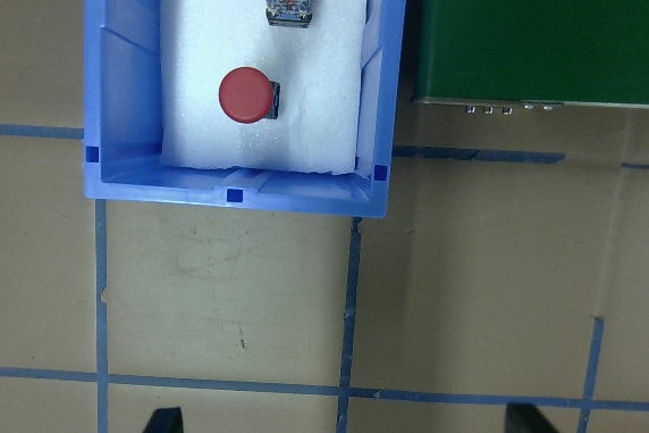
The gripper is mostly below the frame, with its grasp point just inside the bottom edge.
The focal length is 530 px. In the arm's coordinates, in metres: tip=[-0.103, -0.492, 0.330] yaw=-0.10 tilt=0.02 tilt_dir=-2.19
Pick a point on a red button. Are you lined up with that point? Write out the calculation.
Red button: pixel (246, 91)
Where the gripper would land: (318, 244)
Error right in the picture ~ -0.050 m
Error up in the picture ~ 0.127 m
Picture right, in the arm's axes = (cos(yaw), sin(yaw)) = (cos(-0.10), sin(-0.10)) = (0.995, -0.100)
Picture up, in the arm's axes = (-sin(yaw), cos(yaw)) = (0.100, 0.995)
Move = error right * picture right + error up * picture up = -0.050 * (0.995, -0.100) + 0.127 * (0.100, 0.995) = (-0.037, 0.131) m
Goal = tip + move = (-0.103, -0.492) + (-0.037, 0.131) = (-0.140, -0.361) m
Distance to move = sqrt((-0.037)**2 + 0.131**2) = 0.136 m
Lined up (within 0.02 m)? 0.136 >= 0.02, so no
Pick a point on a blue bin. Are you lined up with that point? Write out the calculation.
Blue bin: pixel (123, 100)
Where the gripper would land: (318, 244)
Error right in the picture ~ -0.138 m
Error up in the picture ~ 0.124 m
Picture right, in the arm's axes = (cos(yaw), sin(yaw)) = (cos(-0.10), sin(-0.10)) = (0.995, -0.100)
Picture up, in the arm's axes = (-sin(yaw), cos(yaw)) = (0.100, 0.995)
Move = error right * picture right + error up * picture up = -0.138 * (0.995, -0.100) + 0.124 * (0.100, 0.995) = (-0.125, 0.137) m
Goal = tip + move = (-0.103, -0.492) + (-0.125, 0.137) = (-0.228, -0.355) m
Distance to move = sqrt((-0.125)**2 + 0.137**2) = 0.185 m
Lined up (within 0.02 m)? 0.185 >= 0.02, so no
